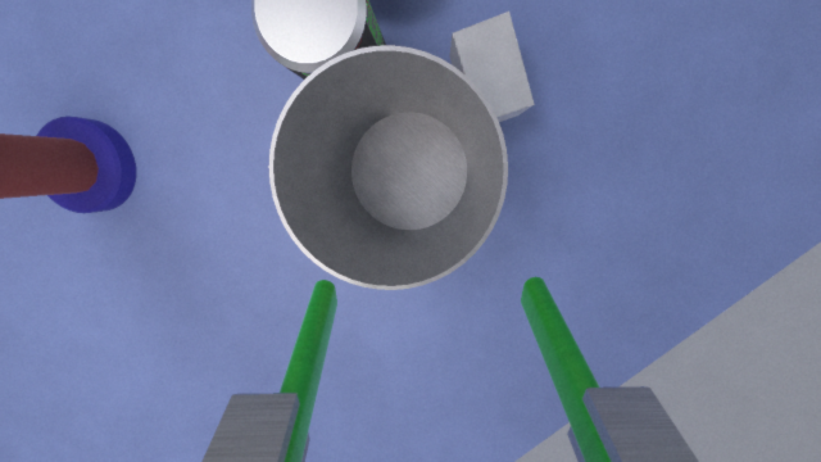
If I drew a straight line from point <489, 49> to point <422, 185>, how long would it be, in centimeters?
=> 12.2
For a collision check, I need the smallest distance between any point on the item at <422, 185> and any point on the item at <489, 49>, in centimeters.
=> 0.9
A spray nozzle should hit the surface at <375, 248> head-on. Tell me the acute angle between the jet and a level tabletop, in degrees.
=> 2
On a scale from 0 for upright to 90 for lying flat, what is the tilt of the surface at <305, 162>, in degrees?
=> 1
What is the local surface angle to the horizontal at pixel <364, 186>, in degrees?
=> 0
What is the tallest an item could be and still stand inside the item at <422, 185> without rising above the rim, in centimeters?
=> 14.7
